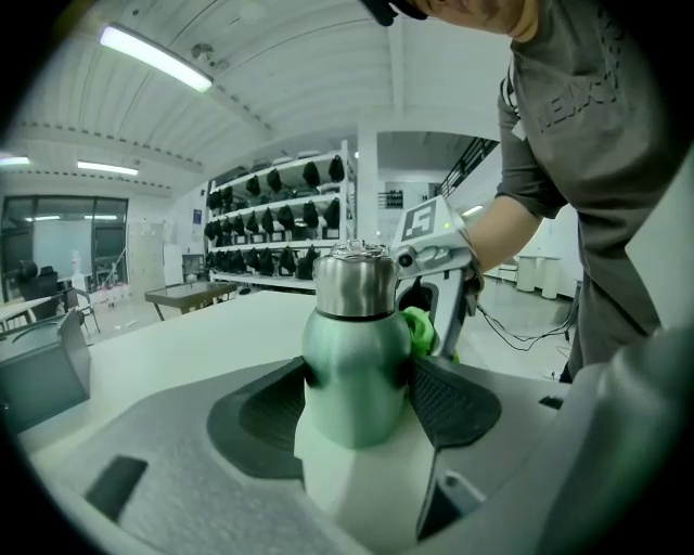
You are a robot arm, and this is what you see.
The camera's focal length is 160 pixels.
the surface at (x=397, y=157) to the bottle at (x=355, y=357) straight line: 6.97 m
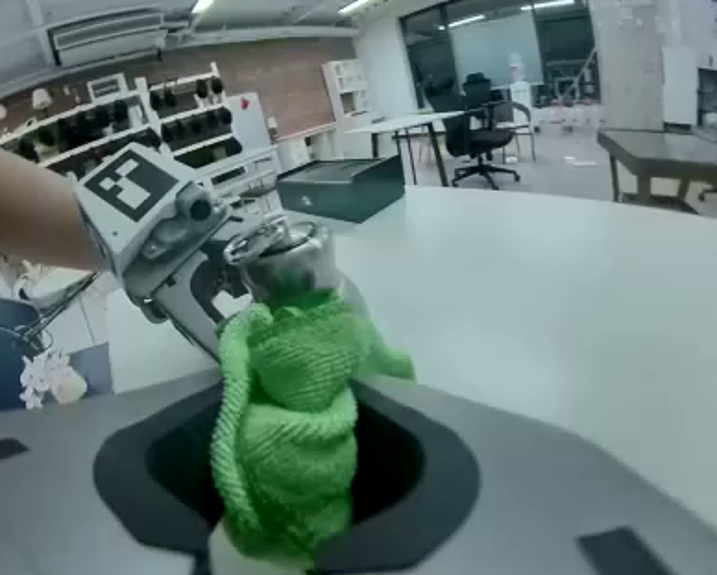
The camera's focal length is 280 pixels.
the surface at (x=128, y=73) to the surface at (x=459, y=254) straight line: 4.26 m
